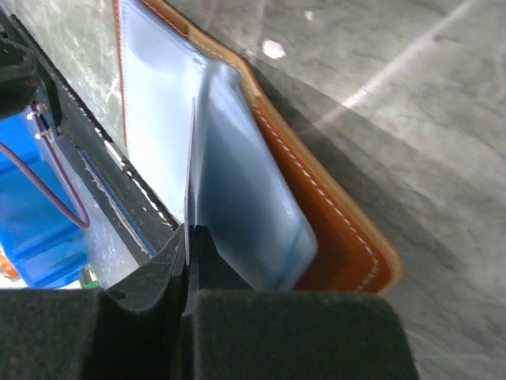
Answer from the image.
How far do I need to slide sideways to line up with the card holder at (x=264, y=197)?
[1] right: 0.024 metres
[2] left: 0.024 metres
[1] right: 0.024 metres
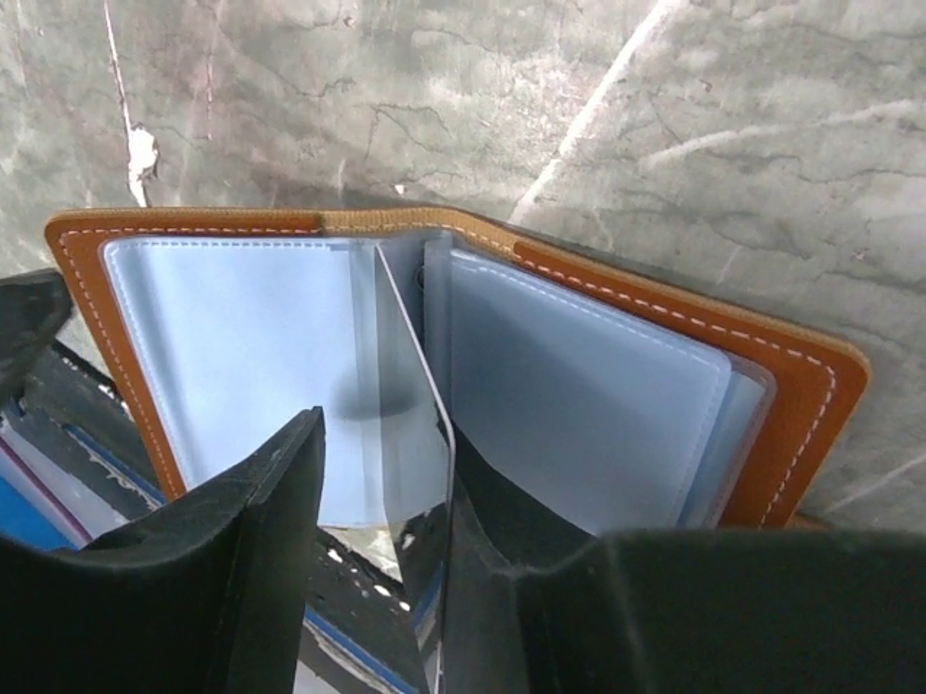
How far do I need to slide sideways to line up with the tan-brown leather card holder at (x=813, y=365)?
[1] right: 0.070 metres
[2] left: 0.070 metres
[1] right: 0.070 metres
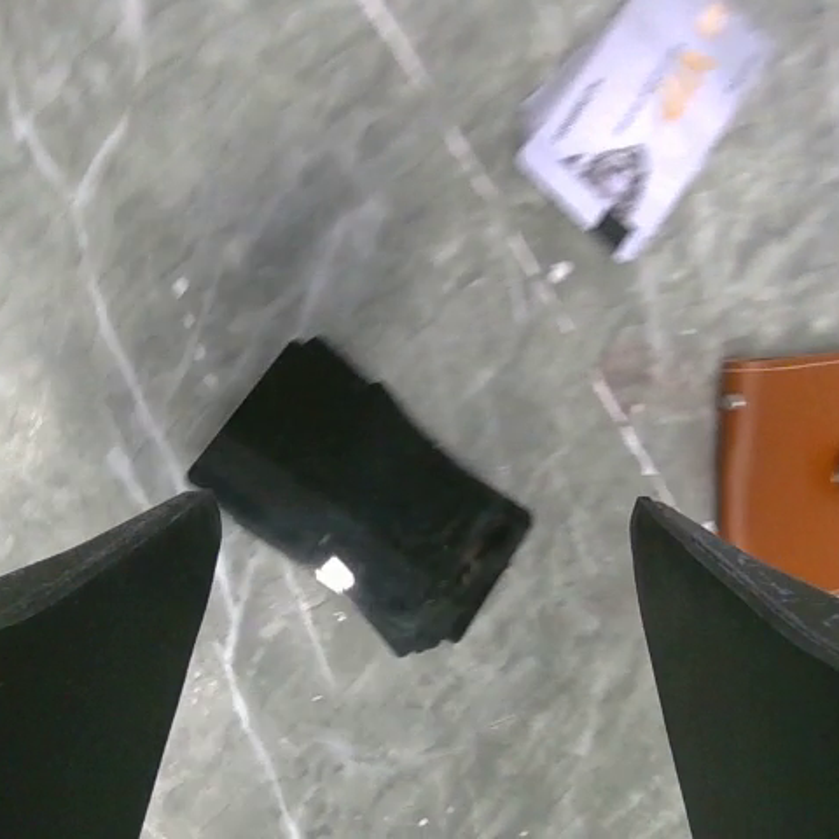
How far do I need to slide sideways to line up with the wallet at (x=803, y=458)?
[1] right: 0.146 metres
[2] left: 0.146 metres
[1] right: 0.146 metres
